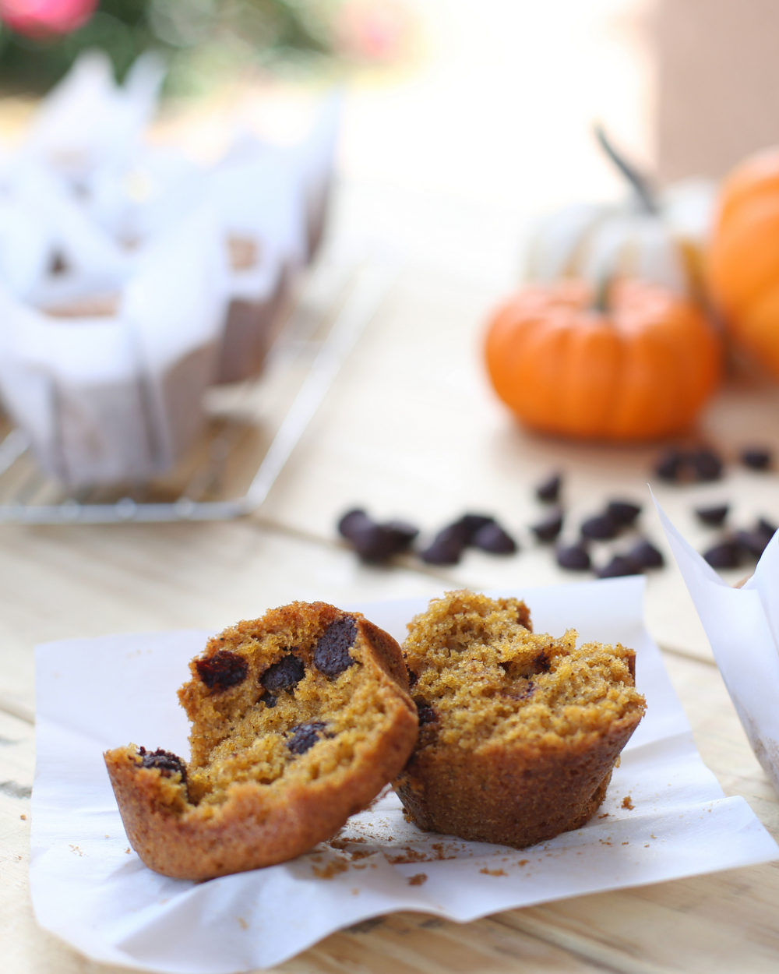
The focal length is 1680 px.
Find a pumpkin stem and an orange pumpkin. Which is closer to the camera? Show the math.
Pumpkin stem: pixel (629, 172), depth: about 60.3 cm
Orange pumpkin: pixel (603, 361), depth: about 52.0 cm
Compare the depths: 52.0 < 60.3
Closer: orange pumpkin
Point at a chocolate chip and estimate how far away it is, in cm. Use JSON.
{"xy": [335, 647], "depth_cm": 33.6}
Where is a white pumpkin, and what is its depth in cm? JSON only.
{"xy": [628, 236], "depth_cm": 58.8}
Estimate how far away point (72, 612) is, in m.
0.432
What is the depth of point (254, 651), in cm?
34.0
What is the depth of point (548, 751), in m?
0.320
